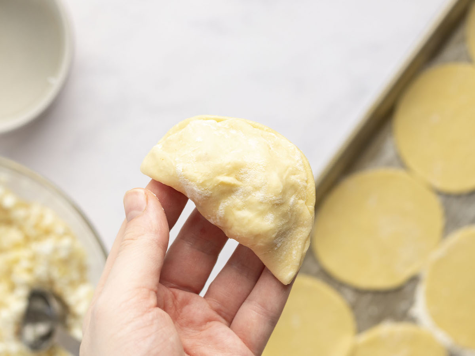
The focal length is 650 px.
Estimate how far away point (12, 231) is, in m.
0.38
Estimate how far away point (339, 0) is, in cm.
42.6
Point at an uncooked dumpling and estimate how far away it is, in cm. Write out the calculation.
Location: (242, 185)
Endpoints: (171, 128), (308, 240)
Apparent size = sqrt((308 - 171)^2 + (240 - 128)^2) = 177 px
Actual size: about 8.3 cm
Depth = focal length * actual size / apparent size = 650 * 8.3 / 177 = 30.5 cm
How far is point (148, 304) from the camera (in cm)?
28.1
